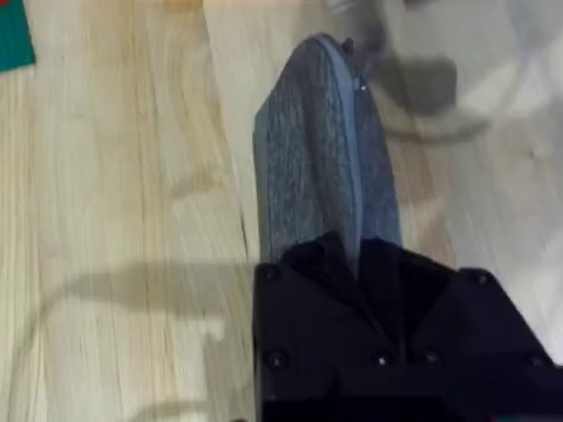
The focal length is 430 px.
<question>Is the distance from the camera to the point at 560,141 smaller than the distance from the camera to the point at 127,328? Format: JSON</question>
<answer>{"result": false}</answer>
<question>Work out how far the point at 36,213 is from the camera's viewpoint. Use centimeters. Format: JSON</question>
<answer>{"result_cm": 27.8}</answer>
<question>dist the point at 560,141 to the point at 479,179, in centimeters? Format: JSON</question>
<answer>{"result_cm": 6.8}</answer>
<question>If I'm looking through this camera, how far away is the point at 479,179, in centimeters? Format: JSON</question>
<answer>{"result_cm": 31.2}</answer>
<question>20cm — is the point at 541,273 closer than that to the camera? Format: JSON</question>
<answer>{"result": false}</answer>
<question>please estimate depth for the point at 187,256
Use centimeters. Format: JSON</question>
<answer>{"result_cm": 28.0}</answer>
<question>Please tell me the depth of the point at 244,236 as seen from the camera. Use centimeters. Format: JSON</question>
<answer>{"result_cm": 28.8}</answer>
<question>Estimate how far the point at 244,236 lies from the point at 127,328 in the physical scene. Use centimeters. Format: JSON</question>
<answer>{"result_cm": 9.7}</answer>
